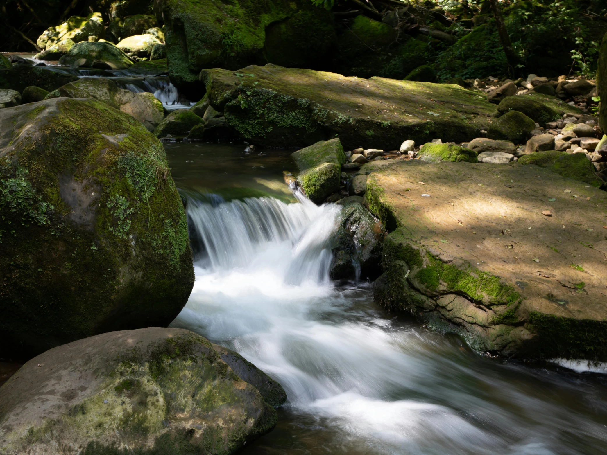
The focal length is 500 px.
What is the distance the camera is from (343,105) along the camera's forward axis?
8.54m

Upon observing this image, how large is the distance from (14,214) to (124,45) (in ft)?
56.2

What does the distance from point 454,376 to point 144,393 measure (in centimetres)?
248

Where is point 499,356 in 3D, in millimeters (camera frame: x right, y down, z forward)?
(1585, 1044, 4069)

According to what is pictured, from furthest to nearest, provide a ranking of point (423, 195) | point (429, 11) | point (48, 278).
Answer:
point (429, 11) → point (423, 195) → point (48, 278)

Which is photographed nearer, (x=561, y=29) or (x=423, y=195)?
(x=423, y=195)

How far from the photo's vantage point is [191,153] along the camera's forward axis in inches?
324

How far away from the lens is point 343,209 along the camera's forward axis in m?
6.05

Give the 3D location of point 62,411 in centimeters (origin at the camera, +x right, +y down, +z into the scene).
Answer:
(-113, 86, 232)

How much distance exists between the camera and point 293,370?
382 cm

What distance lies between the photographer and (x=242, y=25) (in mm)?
12009

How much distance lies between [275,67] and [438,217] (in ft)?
20.6

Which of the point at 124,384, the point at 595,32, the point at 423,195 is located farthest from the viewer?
the point at 595,32

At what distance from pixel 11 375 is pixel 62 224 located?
0.94 m

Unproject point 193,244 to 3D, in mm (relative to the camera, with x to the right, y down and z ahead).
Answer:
(-1266, 191, 5742)

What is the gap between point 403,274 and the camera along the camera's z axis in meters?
4.62

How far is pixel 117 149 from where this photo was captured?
3272 mm

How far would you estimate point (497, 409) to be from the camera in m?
3.54

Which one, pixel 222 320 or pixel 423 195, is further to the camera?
pixel 423 195

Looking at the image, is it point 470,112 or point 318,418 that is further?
point 470,112

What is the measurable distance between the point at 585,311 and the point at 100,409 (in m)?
3.42

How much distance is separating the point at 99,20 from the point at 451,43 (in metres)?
14.9

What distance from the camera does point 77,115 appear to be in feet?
10.9
